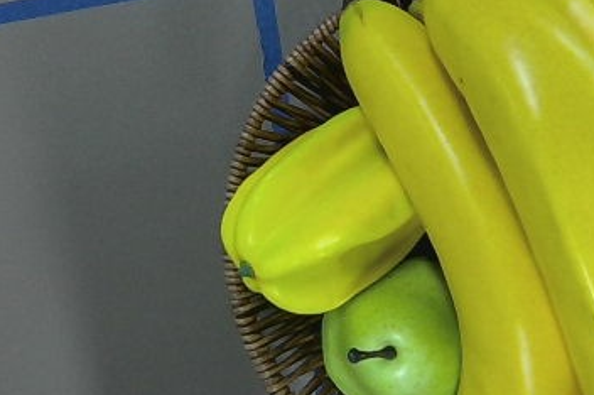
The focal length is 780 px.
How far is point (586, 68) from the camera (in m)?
0.244
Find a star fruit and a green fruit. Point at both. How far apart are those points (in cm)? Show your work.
Star fruit: pixel (318, 213), depth ≈ 29.0 cm
Green fruit: pixel (394, 345), depth ≈ 28.8 cm
Offset in the image plane ≈ 5.6 cm
Depth offset = 29.0 - 28.8 = 0.2 cm
Straight-line distance = sqrt(offset in the image plane^2 + depth offset^2) = sqrt(5.6^2 + 0.2^2) = 5.6 cm
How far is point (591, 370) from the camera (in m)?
0.246
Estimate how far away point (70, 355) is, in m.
0.381
